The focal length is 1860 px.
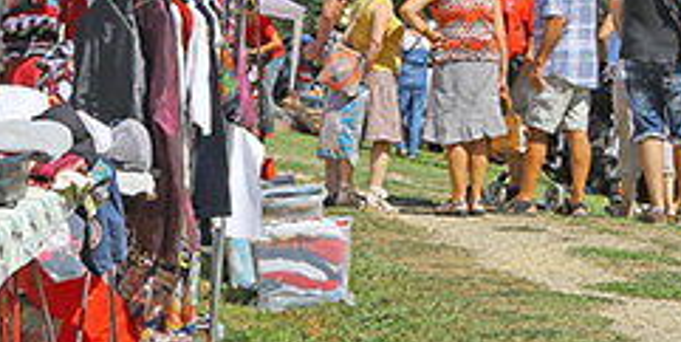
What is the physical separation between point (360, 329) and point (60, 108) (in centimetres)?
263

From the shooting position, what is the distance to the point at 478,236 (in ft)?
36.9

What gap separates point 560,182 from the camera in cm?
1372

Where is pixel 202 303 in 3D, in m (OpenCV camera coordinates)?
(-0.61, 0.59, 8.27)

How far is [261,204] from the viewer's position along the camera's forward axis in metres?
7.93

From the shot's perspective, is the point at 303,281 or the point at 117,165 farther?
the point at 303,281

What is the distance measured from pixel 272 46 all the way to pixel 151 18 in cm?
944

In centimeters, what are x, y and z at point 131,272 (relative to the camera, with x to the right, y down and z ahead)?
(-76, 37, 675)

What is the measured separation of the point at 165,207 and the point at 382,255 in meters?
3.50

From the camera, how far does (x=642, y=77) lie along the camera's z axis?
12045mm

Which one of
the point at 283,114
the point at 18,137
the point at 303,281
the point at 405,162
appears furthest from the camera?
the point at 283,114

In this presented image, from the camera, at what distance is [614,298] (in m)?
8.85

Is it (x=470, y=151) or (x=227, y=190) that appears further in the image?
(x=470, y=151)

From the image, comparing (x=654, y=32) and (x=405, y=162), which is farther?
(x=405, y=162)

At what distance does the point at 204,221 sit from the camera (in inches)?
318

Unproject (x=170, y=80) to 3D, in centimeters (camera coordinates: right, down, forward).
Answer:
(-60, -32, 653)

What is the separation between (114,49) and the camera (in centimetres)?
643

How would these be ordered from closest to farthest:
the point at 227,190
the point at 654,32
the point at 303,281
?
the point at 227,190
the point at 303,281
the point at 654,32

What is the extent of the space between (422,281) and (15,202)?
4.64m

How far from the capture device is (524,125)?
12.5 meters

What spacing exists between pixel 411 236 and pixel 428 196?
332cm

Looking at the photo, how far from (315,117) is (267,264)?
53.5 feet

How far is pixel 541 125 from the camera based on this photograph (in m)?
12.3
